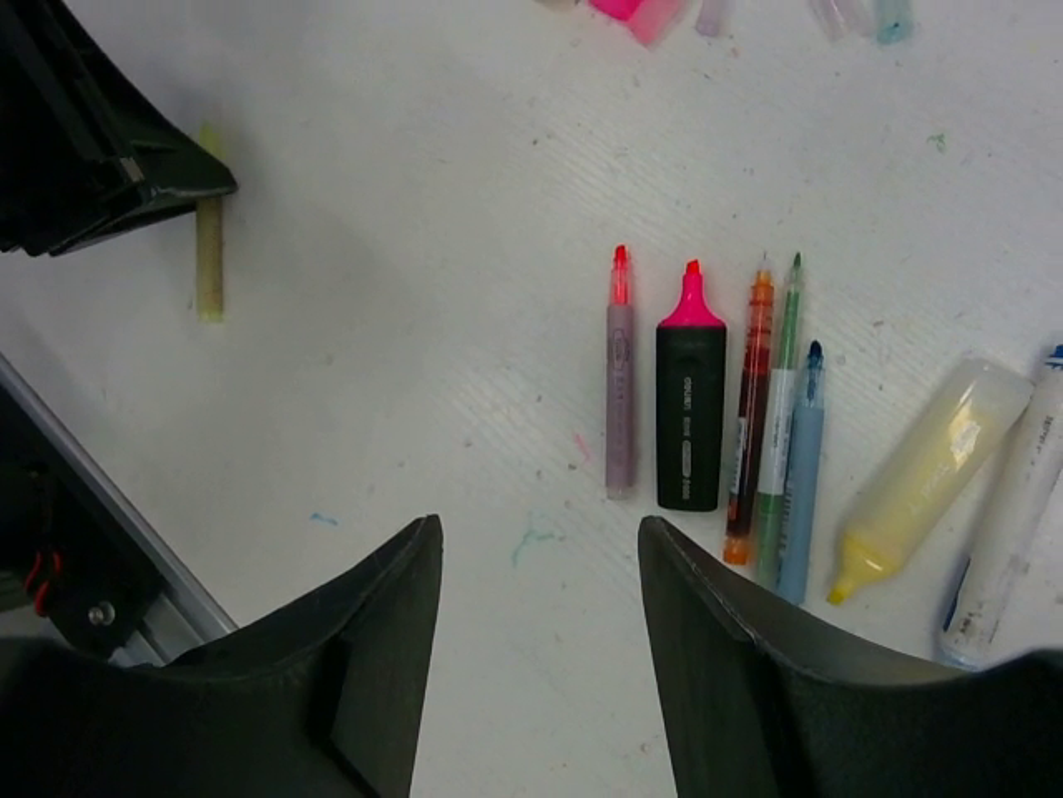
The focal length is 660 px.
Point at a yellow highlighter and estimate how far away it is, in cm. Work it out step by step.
Pixel: (984, 398)
Opposite edges: (831, 603), (1005, 369)
Apparent size = √((1005 - 831)² + (603 - 369)²) = 292 px
True size ≈ 10.4 cm
Distance from the camera = focal length · true size / apparent size = 660 · 10.4 / 292 = 23.5 cm
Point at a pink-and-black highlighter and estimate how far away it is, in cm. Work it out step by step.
Pixel: (691, 336)
Opposite edges: (690, 261), (690, 511)
Apparent size = 511 - 261 = 250 px
True size ≈ 9.8 cm
Distance from the camera = focal length · true size / apparent size = 660 · 9.8 / 250 = 25.9 cm
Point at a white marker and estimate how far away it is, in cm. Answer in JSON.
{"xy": [999, 561], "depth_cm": 22.7}
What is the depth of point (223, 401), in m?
0.348
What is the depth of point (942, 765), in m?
0.041
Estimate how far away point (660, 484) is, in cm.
26.4
